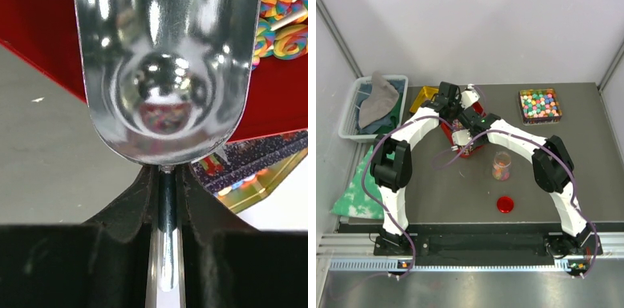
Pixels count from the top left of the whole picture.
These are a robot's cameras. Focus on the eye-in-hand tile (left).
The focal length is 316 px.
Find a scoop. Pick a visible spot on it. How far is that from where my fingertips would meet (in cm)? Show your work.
Where the fingertips would meet: at (170, 164), depth ≈ 14.9 cm
Scoop: at (162, 46), depth ≈ 10.3 cm
Ahead = object depth − fingertip depth = 10.3 − 14.9 = -4.6 cm
Right of the fingertips ≈ -0.1 cm
Down from the fingertips ≈ -4.5 cm
Distance = √(ahead² + right² + down²) = √((-4.6)² + (-0.1)² + (-4.5)²) = 6.4 cm
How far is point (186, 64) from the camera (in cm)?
10.6
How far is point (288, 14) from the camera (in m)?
0.152
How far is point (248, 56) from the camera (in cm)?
11.2
